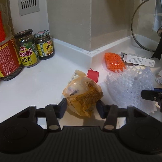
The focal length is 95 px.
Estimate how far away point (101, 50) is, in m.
0.258
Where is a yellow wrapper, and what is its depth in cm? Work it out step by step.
Pixel: (83, 95)
Opposite edges: (72, 111), (91, 79)
Apparent size = sqrt((91 - 72)^2 + (111 - 79)^2) = 37 px
Physical size ≈ 6.3 cm
Distance from the camera = focal length * physical size / apparent size = 95 * 6.3 / 37 = 16.2 cm
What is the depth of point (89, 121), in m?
0.165
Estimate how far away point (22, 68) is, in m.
0.298
